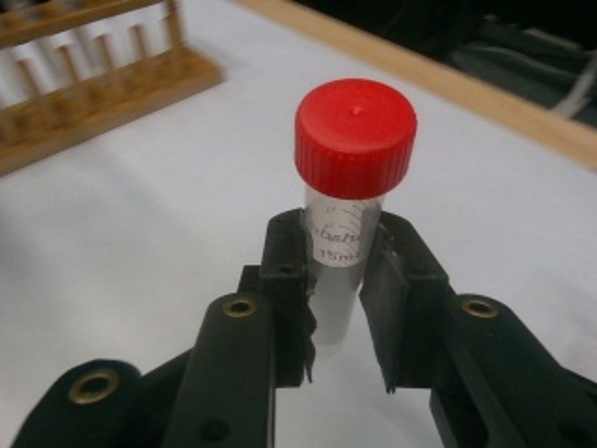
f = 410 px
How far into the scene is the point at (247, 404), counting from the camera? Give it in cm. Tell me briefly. Roughly 5.1cm.
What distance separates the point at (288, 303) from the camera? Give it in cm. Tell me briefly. Around 7.7cm.
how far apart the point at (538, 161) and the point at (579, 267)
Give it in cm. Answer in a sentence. I get 11.1cm.
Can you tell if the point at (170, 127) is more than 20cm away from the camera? Yes.
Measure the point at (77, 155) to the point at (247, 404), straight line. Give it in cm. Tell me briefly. Close to 33.9cm.
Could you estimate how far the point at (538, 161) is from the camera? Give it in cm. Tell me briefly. 34.7cm.
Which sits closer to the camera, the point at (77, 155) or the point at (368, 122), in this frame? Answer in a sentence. Pretty sure it's the point at (368, 122).
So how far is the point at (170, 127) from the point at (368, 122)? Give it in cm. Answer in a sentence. That's roughly 33.2cm.
